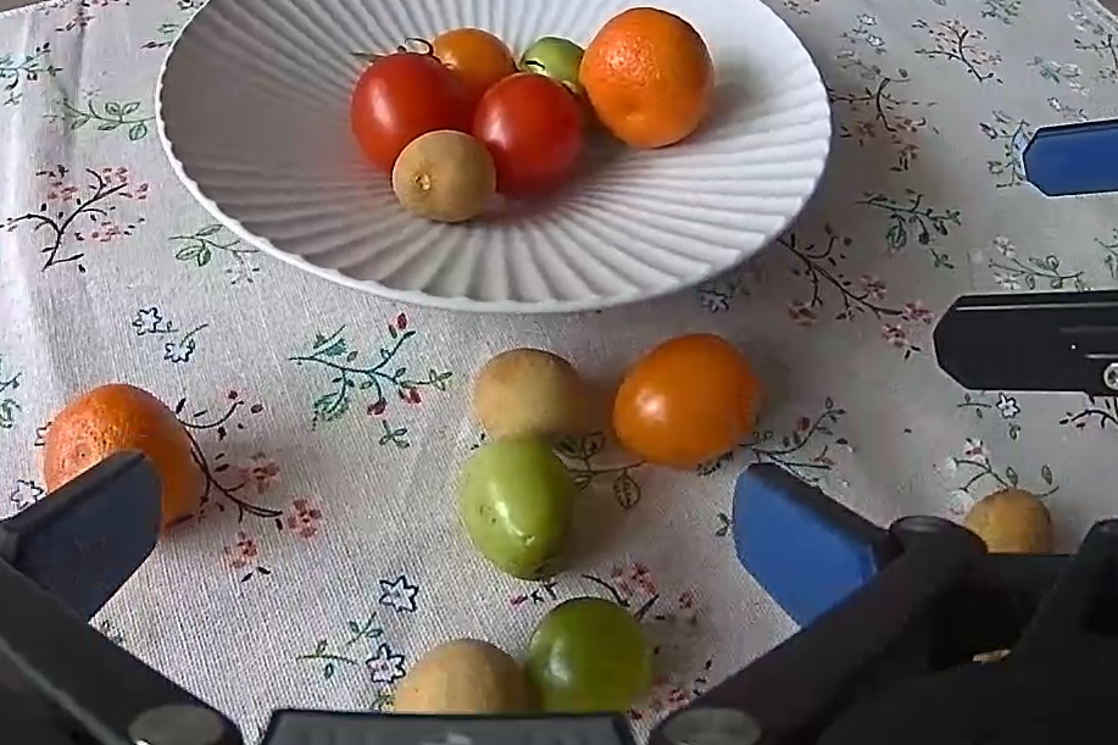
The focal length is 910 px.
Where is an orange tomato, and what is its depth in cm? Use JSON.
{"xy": [688, 399], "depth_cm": 21.0}
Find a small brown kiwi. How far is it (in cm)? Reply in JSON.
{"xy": [444, 173], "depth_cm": 24.8}
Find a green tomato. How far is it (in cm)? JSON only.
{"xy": [511, 491], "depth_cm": 19.2}
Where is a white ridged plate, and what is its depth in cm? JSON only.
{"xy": [261, 73], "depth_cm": 29.3}
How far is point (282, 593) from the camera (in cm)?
19.6
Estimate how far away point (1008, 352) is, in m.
0.139
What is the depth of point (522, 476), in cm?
19.4
